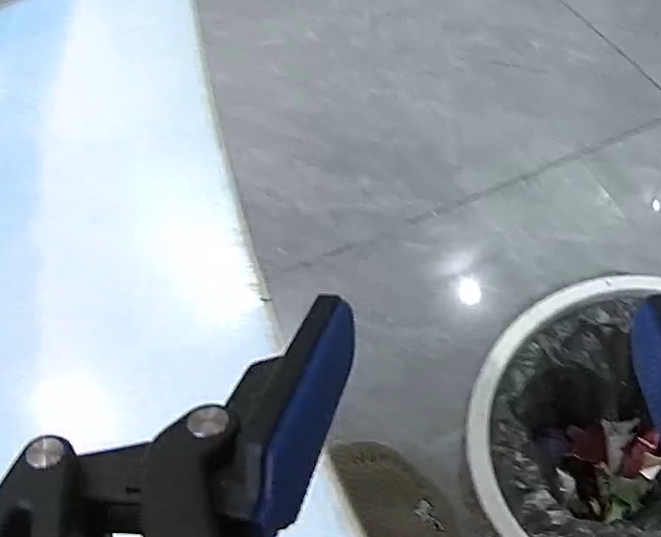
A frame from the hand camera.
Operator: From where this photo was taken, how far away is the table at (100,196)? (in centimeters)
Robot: 25.1 centimeters
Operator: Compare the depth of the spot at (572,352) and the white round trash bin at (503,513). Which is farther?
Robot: The spot at (572,352)
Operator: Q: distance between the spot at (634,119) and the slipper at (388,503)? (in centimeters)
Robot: 69.3 centimeters
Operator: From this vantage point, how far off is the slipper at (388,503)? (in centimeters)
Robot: 53.6 centimeters
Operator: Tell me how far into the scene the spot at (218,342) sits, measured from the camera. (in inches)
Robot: 8.1 inches
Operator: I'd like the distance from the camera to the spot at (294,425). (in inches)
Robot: 3.6 inches
